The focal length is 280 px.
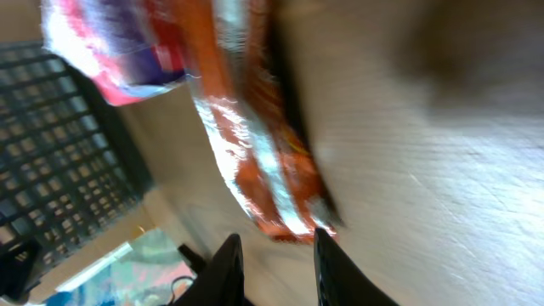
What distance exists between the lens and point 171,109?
286 mm

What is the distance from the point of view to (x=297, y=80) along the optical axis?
13.5cm

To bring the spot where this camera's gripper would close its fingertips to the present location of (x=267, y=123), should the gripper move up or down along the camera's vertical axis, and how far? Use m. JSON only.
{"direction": "up", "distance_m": 0.049}

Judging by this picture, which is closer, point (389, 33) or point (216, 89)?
point (389, 33)

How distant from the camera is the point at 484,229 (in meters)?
0.10

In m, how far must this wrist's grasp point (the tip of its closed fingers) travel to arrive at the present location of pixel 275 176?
0.06

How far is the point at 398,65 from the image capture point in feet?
0.31

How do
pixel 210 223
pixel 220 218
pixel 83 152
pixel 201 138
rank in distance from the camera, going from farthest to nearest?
pixel 83 152 > pixel 210 223 > pixel 220 218 > pixel 201 138

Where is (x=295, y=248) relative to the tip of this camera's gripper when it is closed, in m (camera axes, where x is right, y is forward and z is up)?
(0.022, 0.136, -0.046)

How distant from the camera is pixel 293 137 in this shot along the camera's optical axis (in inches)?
5.89

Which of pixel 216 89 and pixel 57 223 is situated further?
pixel 57 223

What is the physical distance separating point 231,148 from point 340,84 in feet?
0.22

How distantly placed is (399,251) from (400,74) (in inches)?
3.68

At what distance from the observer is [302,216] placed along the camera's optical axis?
0.522 feet

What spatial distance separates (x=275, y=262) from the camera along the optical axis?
10.97 inches

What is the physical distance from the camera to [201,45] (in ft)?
0.42

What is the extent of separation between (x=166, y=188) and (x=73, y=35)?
0.36 metres

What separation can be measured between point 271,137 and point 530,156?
3.89 inches

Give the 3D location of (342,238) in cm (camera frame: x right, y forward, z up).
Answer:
(4.6, 17.4, -5.5)

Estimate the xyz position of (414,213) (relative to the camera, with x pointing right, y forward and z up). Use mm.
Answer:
(65, 123, -28)

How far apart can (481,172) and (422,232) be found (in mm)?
44

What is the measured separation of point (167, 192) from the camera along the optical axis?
515mm

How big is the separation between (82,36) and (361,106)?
17.3 cm

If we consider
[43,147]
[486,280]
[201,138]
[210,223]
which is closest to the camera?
[486,280]

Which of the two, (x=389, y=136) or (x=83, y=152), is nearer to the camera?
(x=389, y=136)

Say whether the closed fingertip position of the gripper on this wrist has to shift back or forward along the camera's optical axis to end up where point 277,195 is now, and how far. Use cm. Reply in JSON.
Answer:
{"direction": "forward", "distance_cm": 6.2}

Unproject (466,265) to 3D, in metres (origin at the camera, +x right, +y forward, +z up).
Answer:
(0.084, 0.116, -0.048)
